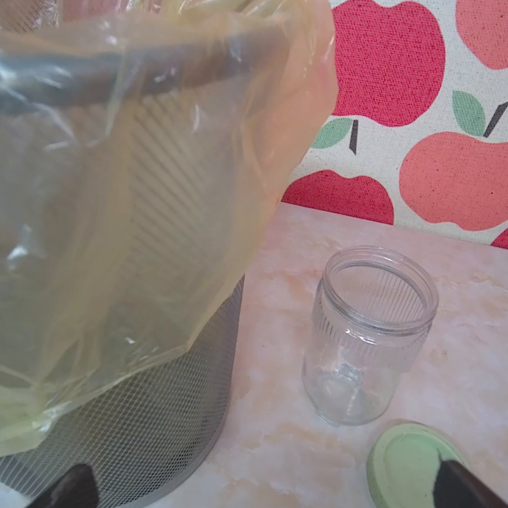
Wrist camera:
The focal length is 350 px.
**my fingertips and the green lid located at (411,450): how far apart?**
It measures 24.2 cm.

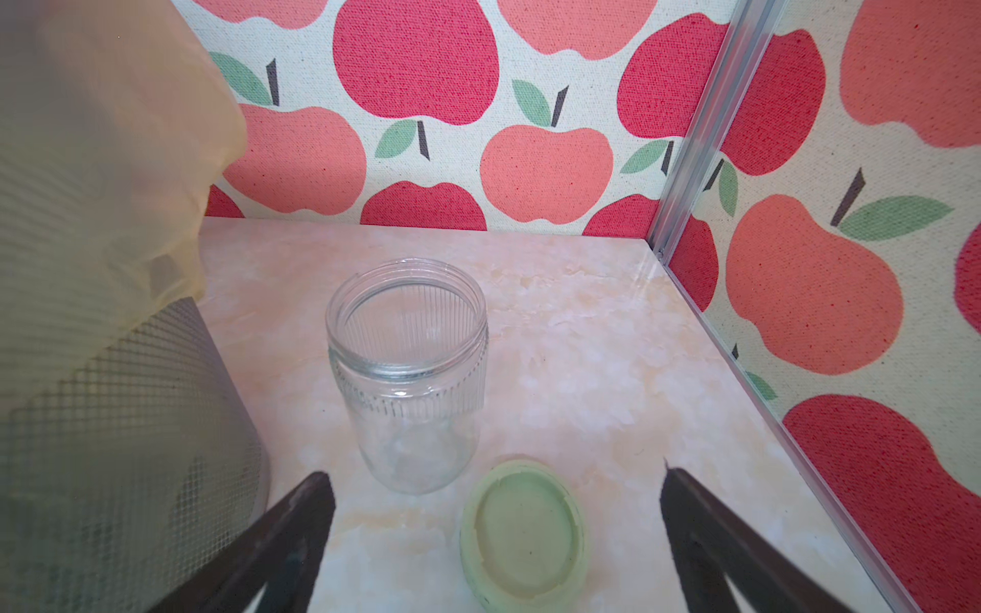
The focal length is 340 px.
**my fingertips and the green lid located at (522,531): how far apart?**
It measures 15.1 cm.

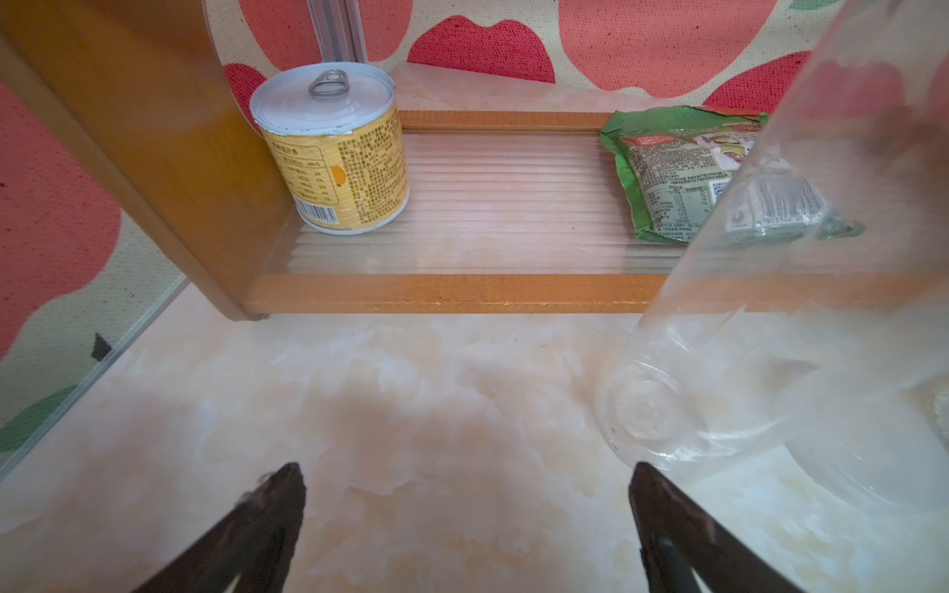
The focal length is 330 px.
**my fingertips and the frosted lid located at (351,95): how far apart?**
It measures 18.1 cm.

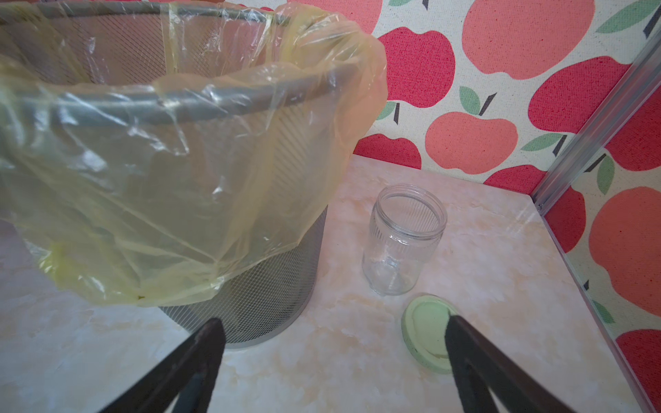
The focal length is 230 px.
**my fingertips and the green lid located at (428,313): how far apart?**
It measures 25.6 cm.

